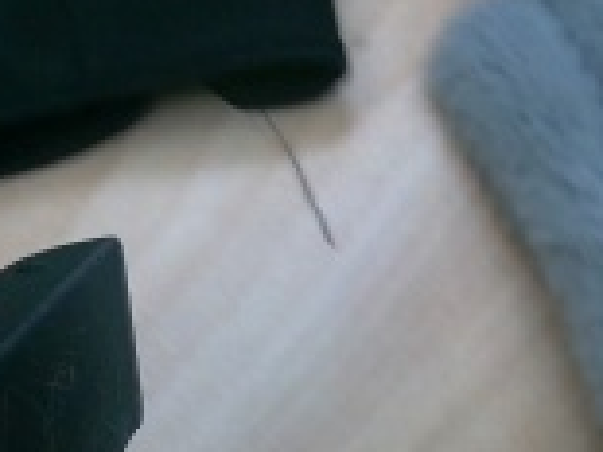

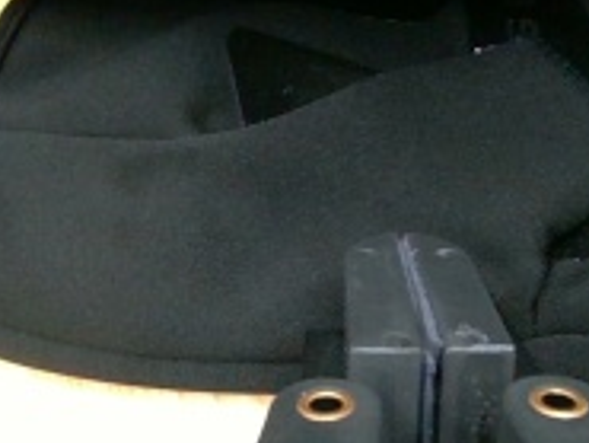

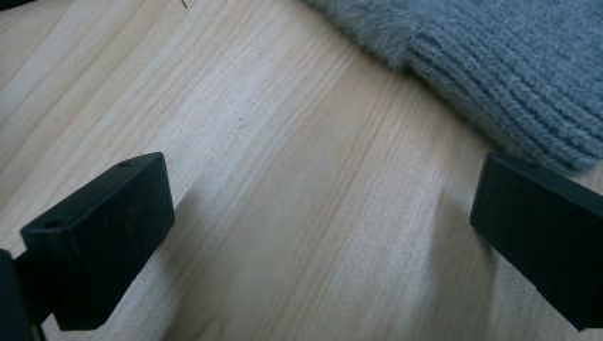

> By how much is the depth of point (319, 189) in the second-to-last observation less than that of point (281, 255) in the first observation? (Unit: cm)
3.2 cm
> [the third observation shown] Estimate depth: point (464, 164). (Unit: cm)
10.3 cm
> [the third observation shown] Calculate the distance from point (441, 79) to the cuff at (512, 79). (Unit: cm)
2.1 cm
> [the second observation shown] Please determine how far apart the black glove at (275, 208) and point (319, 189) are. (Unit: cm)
1.0 cm
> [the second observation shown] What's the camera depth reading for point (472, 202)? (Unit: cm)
13.0 cm
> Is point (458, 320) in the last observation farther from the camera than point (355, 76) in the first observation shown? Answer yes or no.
no
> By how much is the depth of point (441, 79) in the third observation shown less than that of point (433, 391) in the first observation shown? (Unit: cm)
4.1 cm
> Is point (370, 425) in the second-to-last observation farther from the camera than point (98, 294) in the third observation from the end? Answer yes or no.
no
